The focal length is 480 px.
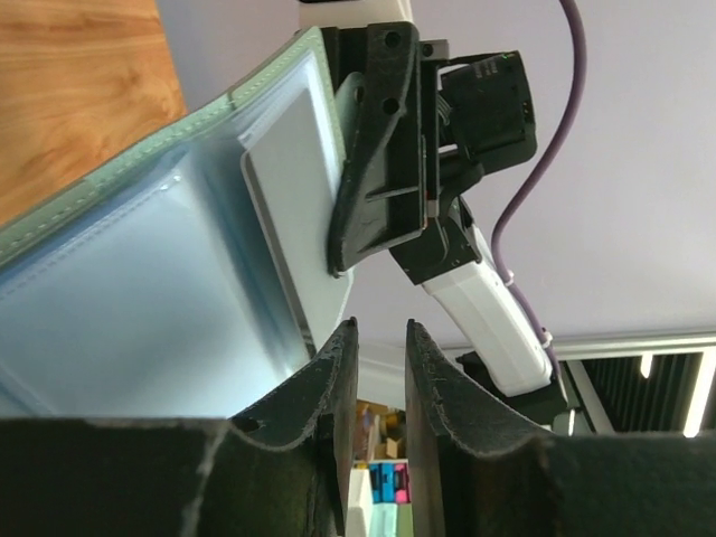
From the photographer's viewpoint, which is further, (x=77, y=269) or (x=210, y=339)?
(x=210, y=339)

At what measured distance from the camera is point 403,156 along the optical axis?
0.235 m

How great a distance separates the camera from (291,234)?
153mm

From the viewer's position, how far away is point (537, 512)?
3.3 cm

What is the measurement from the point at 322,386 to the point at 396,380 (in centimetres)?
41.7

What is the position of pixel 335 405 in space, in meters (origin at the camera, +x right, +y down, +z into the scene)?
(-0.004, 0.025, 0.087)

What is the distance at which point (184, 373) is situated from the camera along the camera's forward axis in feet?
0.450

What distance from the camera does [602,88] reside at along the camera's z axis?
62.5 cm

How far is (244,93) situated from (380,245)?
0.108m

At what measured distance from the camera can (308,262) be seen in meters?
0.168

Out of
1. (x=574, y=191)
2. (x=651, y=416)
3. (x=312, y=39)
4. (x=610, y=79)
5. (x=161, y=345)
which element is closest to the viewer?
(x=161, y=345)

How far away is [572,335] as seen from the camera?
0.814 metres

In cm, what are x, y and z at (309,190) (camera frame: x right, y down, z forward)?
(-1.7, -2.7, 16.8)

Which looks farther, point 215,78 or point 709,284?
point 709,284

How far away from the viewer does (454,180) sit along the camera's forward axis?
338 mm

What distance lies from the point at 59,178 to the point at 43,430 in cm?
45.1

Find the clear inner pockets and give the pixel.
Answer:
(105, 302)

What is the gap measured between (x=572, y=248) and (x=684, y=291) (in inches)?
8.15
